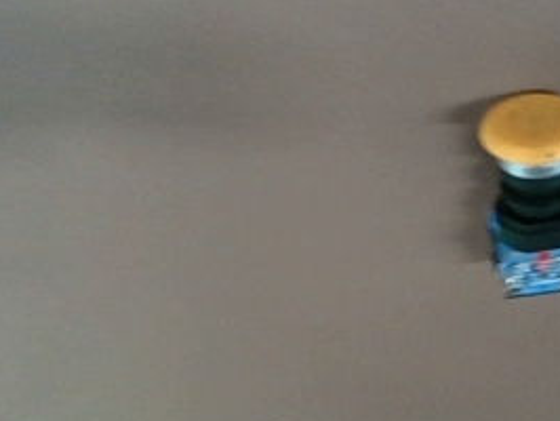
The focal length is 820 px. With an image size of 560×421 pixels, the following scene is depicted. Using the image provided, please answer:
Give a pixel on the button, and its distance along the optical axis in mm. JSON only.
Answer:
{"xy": [540, 196], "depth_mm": 283}

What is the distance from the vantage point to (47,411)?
1.361 ft

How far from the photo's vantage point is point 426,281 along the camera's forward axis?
13.81 inches

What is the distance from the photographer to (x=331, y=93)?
0.298 m

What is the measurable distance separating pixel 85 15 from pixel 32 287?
0.129 meters

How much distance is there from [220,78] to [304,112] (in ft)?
0.105

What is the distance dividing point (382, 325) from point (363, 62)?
0.433 feet

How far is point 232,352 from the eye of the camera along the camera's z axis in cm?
38.3

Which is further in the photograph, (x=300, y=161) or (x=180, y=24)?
(x=300, y=161)

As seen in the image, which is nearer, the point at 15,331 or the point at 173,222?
the point at 173,222

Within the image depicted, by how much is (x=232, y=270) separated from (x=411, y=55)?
0.122 meters

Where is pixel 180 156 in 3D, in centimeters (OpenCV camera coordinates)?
(-3.6, -2.0, 32.0)

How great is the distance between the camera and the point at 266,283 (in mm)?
356

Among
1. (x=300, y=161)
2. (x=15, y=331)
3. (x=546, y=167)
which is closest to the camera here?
(x=546, y=167)

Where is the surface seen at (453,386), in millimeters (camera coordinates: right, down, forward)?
(85, 86, 391)

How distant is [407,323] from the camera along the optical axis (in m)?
0.366

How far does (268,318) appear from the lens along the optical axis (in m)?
0.369

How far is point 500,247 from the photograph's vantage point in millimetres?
310
